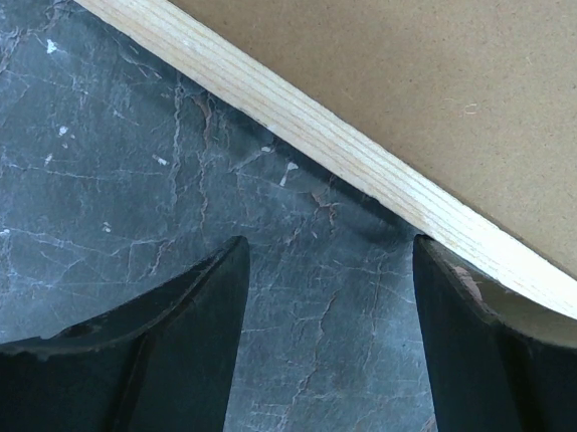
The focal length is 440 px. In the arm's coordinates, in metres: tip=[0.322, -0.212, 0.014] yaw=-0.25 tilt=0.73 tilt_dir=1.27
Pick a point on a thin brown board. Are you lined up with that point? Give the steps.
Thin brown board: at (537, 69)
Where the gripper would land, going straight down: (329, 242)
Gap right in the picture ~ 0.067 m
Gap up in the picture ~ 0.057 m
Picture right, in the arm's axes = (cos(yaw), sin(yaw)) = (cos(-0.25), sin(-0.25)) = (0.969, -0.247)
Picture up, in the arm's axes = (-sin(yaw), cos(yaw)) = (0.247, 0.969)
Move = gap right * picture right + gap up * picture up = 0.067 * (0.969, -0.247) + 0.057 * (0.247, 0.969) = (0.079, 0.039) m
New position = tip + move = (0.322, -0.212) + (0.079, 0.039) = (0.401, -0.173) m
Length of the move = sqrt(0.079**2 + 0.039**2) = 0.088 m
Lined up (within 0.02 m)? 0.088 >= 0.02, so no
